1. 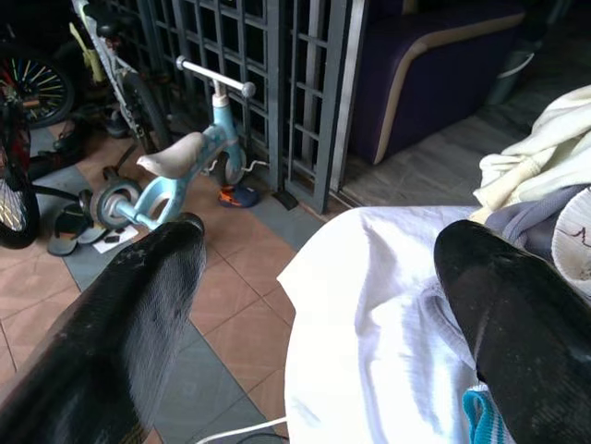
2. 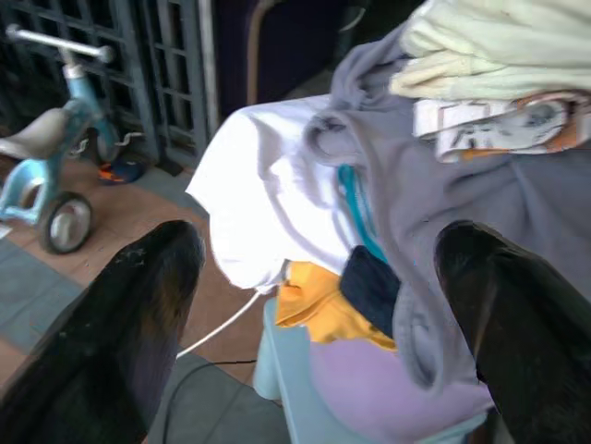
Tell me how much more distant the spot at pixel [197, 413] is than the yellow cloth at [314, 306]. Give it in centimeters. 51.8 centimeters
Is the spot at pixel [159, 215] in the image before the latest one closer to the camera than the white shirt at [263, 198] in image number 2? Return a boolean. false
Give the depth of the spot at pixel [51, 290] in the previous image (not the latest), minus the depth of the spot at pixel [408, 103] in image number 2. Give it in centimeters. 77.5 centimeters
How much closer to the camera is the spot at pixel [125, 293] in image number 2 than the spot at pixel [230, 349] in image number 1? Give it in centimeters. 87.1 centimeters
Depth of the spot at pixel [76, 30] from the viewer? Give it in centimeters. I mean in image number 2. 115.9 centimeters
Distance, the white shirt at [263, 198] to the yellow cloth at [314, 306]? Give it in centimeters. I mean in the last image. 10.3 centimeters
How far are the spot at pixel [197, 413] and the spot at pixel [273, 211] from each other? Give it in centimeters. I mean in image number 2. 67.2 centimeters
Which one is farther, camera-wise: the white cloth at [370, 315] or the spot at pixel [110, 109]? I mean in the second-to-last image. the spot at pixel [110, 109]
